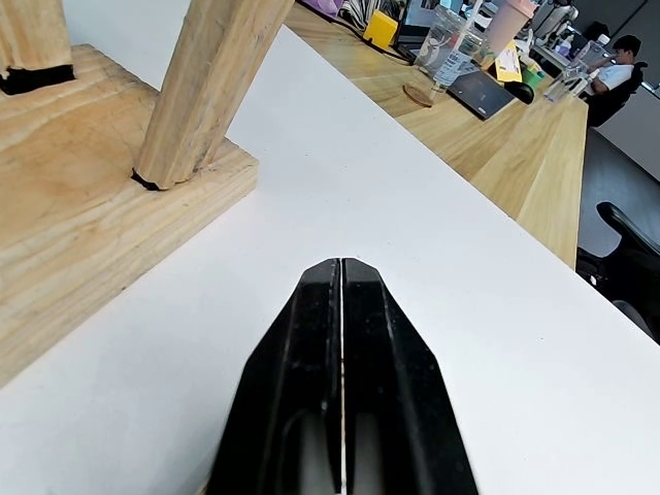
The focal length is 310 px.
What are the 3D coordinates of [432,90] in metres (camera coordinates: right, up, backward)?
(0.181, 0.319, -0.591)

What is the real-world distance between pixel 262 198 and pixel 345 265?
15.6cm

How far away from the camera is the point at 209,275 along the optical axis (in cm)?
17.0

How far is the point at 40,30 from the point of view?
0.154 meters

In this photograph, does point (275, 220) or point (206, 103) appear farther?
point (275, 220)

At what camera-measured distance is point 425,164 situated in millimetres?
386

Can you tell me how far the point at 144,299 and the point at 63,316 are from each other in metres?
0.030

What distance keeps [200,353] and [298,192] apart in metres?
0.149

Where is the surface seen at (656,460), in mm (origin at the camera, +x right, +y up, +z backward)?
(263, -165, -246)

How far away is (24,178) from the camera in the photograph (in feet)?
0.440

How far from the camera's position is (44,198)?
0.437 feet

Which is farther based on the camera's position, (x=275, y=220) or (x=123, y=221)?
(x=275, y=220)

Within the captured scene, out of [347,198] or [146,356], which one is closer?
[146,356]

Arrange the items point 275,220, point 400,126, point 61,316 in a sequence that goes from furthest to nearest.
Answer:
point 400,126, point 275,220, point 61,316

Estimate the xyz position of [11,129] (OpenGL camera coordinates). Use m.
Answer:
(-0.154, 0.062, -0.145)

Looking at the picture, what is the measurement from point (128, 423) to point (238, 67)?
15.3cm

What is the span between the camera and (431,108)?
0.577m

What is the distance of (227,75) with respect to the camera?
0.135m

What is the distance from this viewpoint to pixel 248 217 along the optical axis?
0.212 meters

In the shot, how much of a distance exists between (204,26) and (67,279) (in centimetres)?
11.0

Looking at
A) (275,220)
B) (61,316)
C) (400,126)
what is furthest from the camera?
(400,126)

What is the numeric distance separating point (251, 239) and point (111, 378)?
10.3 cm

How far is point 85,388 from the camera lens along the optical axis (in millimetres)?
121
